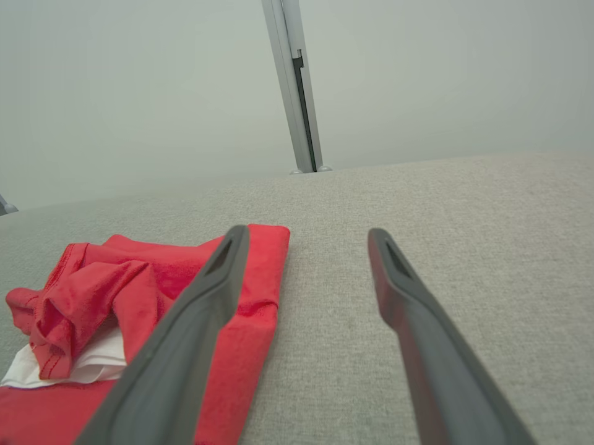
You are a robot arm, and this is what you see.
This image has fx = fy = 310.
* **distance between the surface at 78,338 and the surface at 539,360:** 26.8 cm
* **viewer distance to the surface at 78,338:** 18.1 cm
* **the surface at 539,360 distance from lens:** 16.1 cm
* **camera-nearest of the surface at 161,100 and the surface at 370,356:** the surface at 370,356
